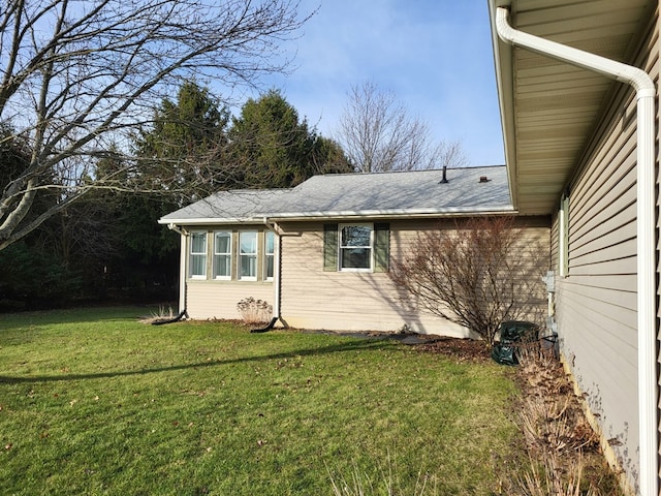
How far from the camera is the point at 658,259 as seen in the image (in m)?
2.09

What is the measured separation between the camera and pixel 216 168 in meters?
6.42

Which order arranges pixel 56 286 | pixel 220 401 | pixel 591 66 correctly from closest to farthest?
pixel 591 66 → pixel 220 401 → pixel 56 286

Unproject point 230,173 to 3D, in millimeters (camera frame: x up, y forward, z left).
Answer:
(1086, 6523, 1445)

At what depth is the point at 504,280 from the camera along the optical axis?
9461mm

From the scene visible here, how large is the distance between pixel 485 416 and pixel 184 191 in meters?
4.78

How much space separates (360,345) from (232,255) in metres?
5.22

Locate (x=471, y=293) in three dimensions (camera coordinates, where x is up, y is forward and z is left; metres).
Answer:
(-0.89, 8.70, -2.72)

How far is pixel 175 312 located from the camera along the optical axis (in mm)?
15906

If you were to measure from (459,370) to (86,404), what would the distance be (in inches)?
201

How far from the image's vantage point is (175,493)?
3156mm

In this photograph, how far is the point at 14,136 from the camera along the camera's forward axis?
199 inches

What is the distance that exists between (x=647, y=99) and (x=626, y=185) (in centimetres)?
74

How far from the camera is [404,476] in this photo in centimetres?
339

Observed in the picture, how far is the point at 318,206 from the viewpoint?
1117cm

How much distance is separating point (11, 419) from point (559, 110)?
6.01 meters

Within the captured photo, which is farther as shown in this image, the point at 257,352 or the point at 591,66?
the point at 257,352

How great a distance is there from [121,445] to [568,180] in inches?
245

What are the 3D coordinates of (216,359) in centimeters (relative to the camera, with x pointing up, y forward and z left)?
(-188, 763, 194)

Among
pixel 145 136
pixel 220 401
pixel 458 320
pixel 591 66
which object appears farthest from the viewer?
pixel 458 320

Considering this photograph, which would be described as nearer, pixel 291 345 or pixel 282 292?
pixel 291 345

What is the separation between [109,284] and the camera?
831 inches

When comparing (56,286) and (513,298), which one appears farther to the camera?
(56,286)
